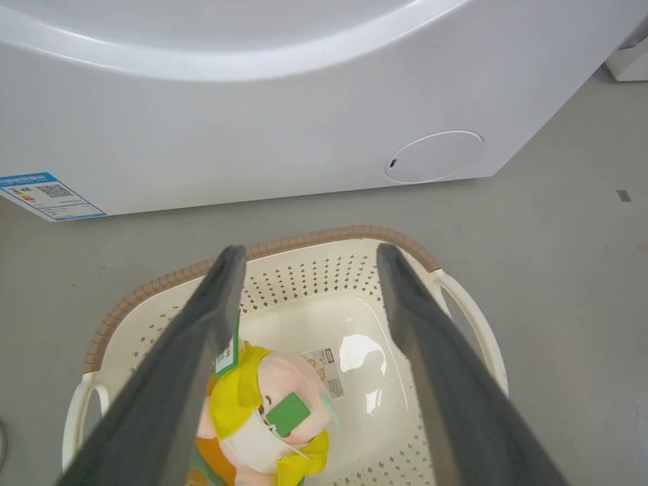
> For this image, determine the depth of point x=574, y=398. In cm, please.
38.9cm
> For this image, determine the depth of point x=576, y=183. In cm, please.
50.4cm
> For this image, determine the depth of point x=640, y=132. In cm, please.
54.5cm
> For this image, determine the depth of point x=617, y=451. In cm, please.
36.8cm
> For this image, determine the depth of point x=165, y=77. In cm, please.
24.4cm
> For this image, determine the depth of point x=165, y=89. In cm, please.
25.3cm
